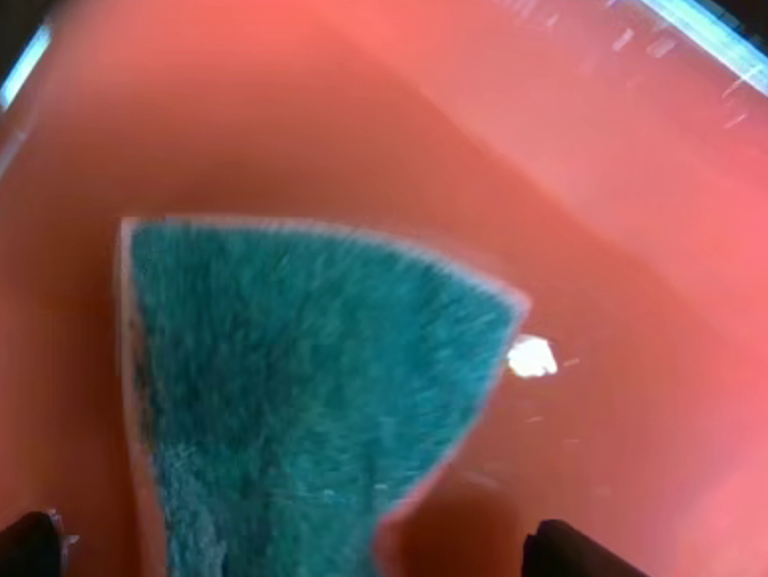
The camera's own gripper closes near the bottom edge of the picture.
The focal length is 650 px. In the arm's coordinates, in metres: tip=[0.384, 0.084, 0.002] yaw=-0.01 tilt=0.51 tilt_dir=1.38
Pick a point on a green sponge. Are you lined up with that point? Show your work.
Green sponge: at (263, 398)
Going straight down, the gripper lands at: (283, 538)
Offset right in the picture ≈ -0.005 m
Offset up in the picture ≈ 0.023 m
Picture right, in the arm's axes = (cos(yaw), sin(yaw)) = (cos(-0.01), sin(-0.01)) = (1.000, -0.010)
Picture up, in the arm's axes = (-sin(yaw), cos(yaw)) = (0.010, 1.000)
Move = offset right * picture right + offset up * picture up = -0.005 * (1.000, -0.010) + 0.023 * (0.010, 1.000) = (-0.005, 0.023) m
Target = tip + move = (0.384, 0.084) + (-0.005, 0.023) = (0.379, 0.107) m
Distance to move = sqrt((-0.005)^2 + 0.023^2) = 0.024 m
Lined up (within 0.02 m)? 0.024 >= 0.02, so no
